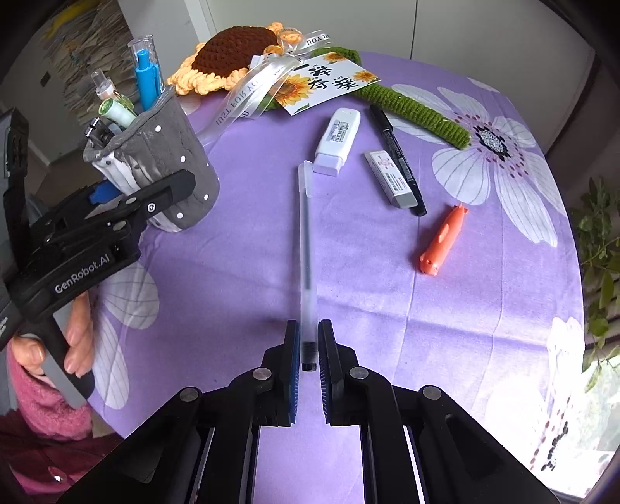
How far is the black marker at (395, 155) located from the card at (326, 83)? -> About 112 mm apart.
What distance is the eraser at (391, 178) from the camera at? -> Estimated at 159 mm.
What's the camera depth reading for the holder at (171, 155)? -> Close to 117 mm.
In terms of distance to the camera, which is greater: the orange pig-shaped cutter at (444, 240) or the white correction tape at (336, 142)? -> The farther one is the white correction tape.
The surface at (105, 323): less than 88 mm from camera? -> No
State how much farther from the camera the card at (326, 83) is than the surface at (483, 179). -> That's about 27 mm.
Depth reading at the black marker at (395, 155)? -> 172 mm.
